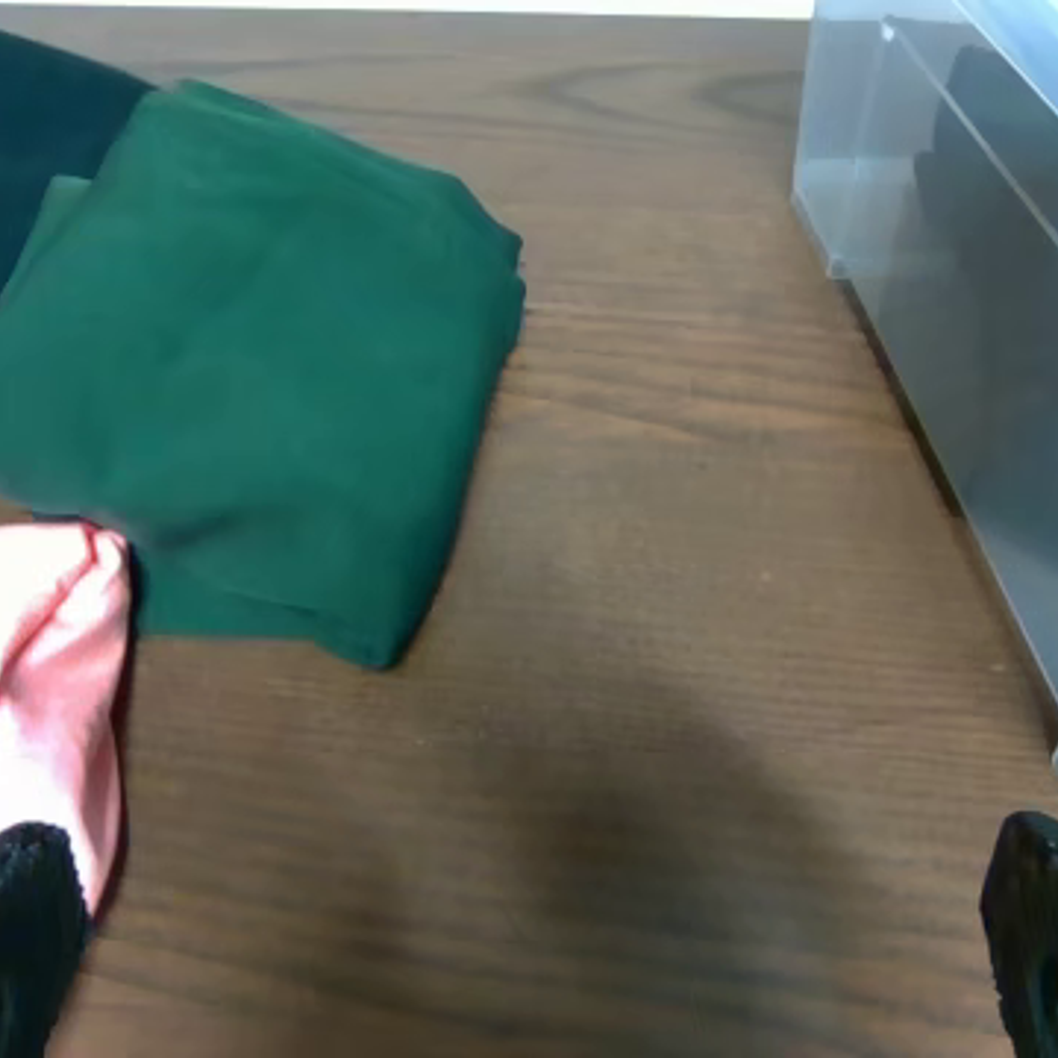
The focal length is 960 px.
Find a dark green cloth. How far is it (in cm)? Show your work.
Pixel: (218, 386)
Endpoints: (7, 293), (469, 468)
Size in pixels = √((469 - 7)² + (468 - 293)²) = 494 px
Actual size ≈ 12.4 cm
Depth = focal length · actual size / size in pixels = 960 · 12.4 / 494 = 24.1 cm
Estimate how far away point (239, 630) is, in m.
0.260
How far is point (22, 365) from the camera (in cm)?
22.0
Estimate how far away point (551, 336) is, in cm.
34.8
